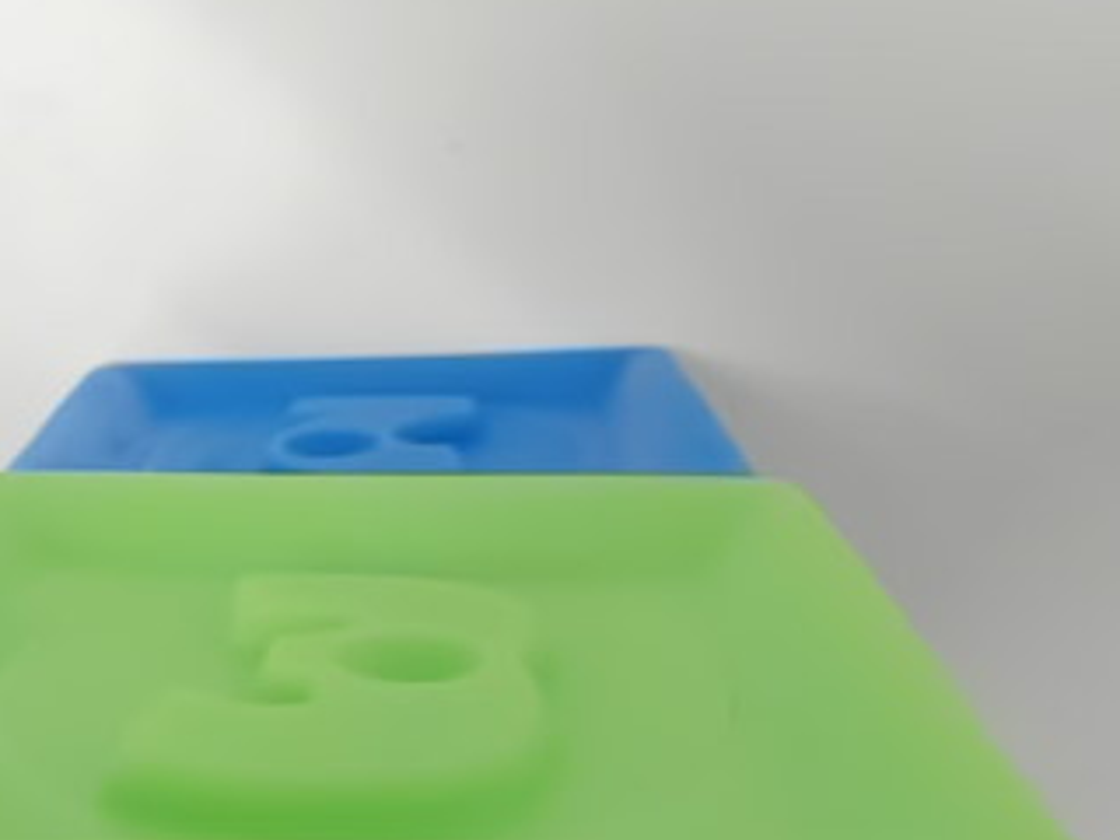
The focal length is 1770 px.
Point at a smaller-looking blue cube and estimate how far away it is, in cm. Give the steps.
Location: (596, 407)
Edges: (54, 413), (712, 413)
Size in pixels = 712 - 54 = 658 px
Actual size ≈ 5.4 cm
Depth = focal length × actual size / size in pixels = 1770 × 5.4 / 658 = 14.5 cm
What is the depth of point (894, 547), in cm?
16.8
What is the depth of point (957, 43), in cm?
15.5
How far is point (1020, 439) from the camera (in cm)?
16.5
